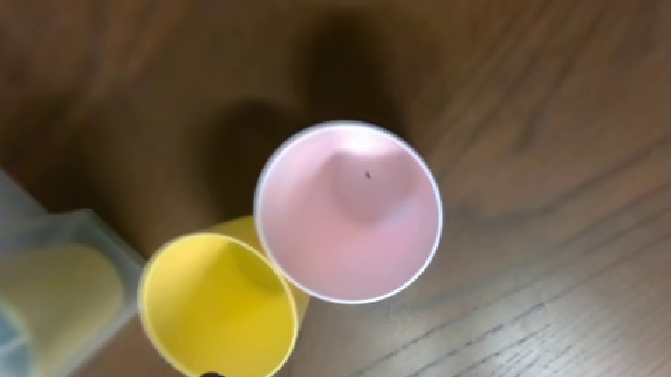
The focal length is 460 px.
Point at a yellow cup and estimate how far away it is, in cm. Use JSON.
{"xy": [222, 307], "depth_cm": 25.6}
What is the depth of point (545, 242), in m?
0.263
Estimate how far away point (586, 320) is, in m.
0.275
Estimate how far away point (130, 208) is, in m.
0.285
